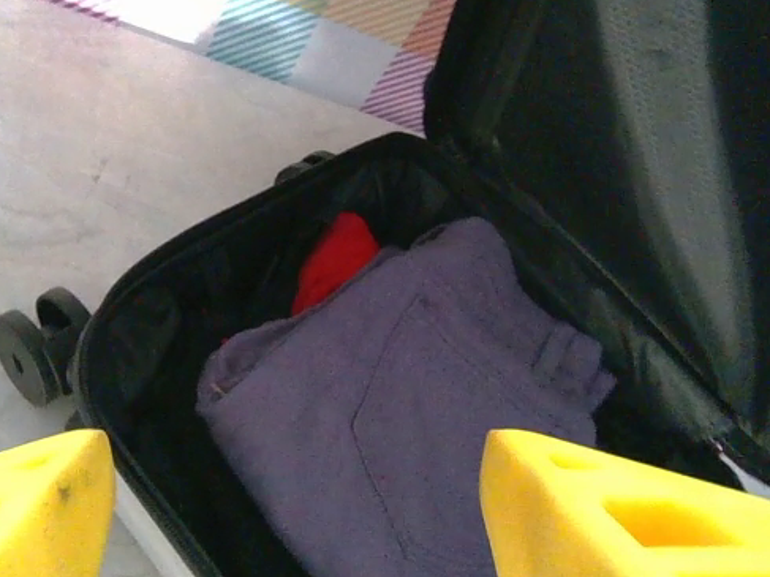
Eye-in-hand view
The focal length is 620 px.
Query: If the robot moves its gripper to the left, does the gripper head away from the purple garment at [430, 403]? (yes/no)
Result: yes
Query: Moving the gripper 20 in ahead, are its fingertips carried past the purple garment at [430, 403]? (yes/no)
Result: yes
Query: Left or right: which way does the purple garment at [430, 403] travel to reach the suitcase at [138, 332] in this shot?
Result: left
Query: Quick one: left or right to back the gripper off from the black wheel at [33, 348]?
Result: right
